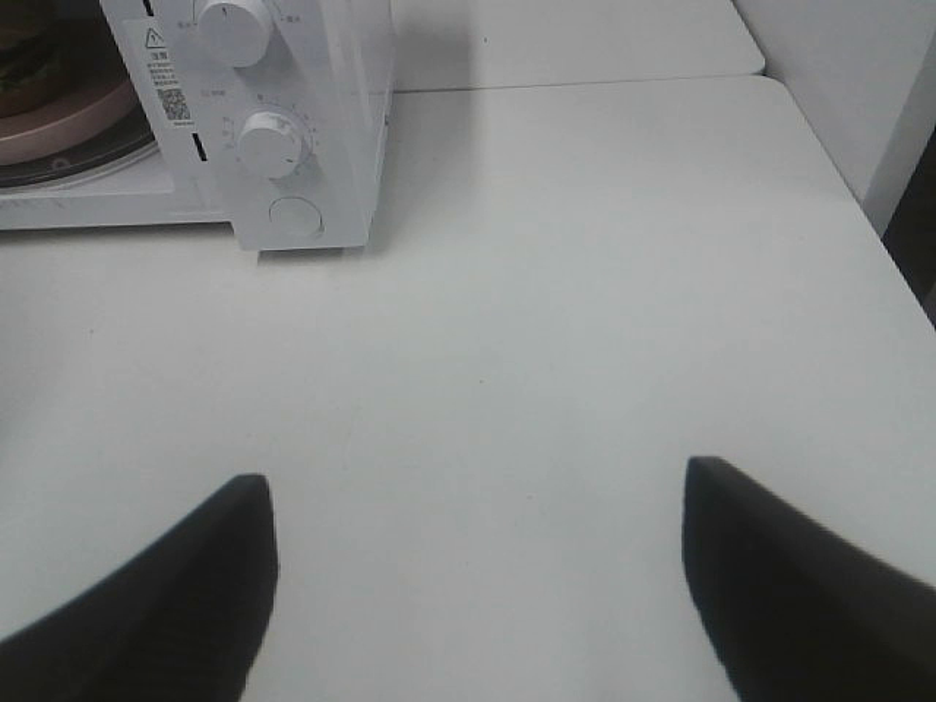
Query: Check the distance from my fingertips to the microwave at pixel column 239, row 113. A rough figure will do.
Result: ~38cm
